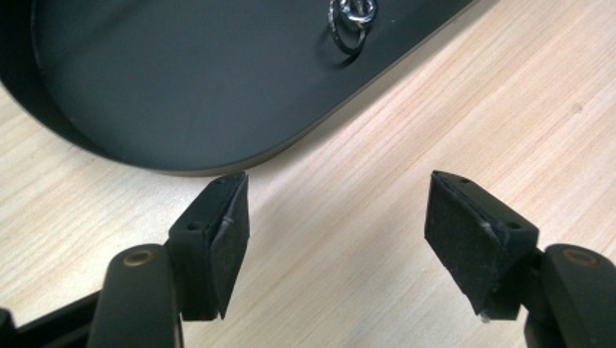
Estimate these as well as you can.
Tell me the distance from the viewpoint to the point at x=468, y=312. (Unit: centimetres) A rough figure will do. Answer in JSON. -> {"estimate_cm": 16}
If you measured straight from the point at x=471, y=34 to the point at x=468, y=312 with a ruler, what would you get? (Unit: centimetres) A rough figure will do. Answer in JSON. -> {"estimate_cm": 15}
I'd like the distance from the camera to the point at x=372, y=263. (Unit: centimetres) A rough figure will do. Answer in JSON. -> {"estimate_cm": 15}
Under 40cm from the camera, the point at x=420, y=99? Answer in JSON. -> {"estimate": true}
Please compute the straight-line distance between the point at x=420, y=99 and the point at x=411, y=179. (Unit: centimetres) A rough figure will do. Answer in JSON. -> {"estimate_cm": 4}
How far would I have to move to get from the point at x=372, y=263 to the point at x=21, y=238 in a straight line? (Unit: centimetres) A rough figure will do. Answer in JSON. -> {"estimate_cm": 16}
